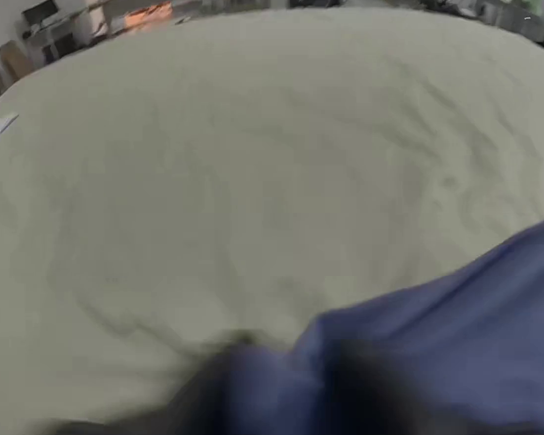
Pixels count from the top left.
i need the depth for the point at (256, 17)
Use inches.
22.4
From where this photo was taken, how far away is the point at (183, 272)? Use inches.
5.5
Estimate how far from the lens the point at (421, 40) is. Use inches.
15.8
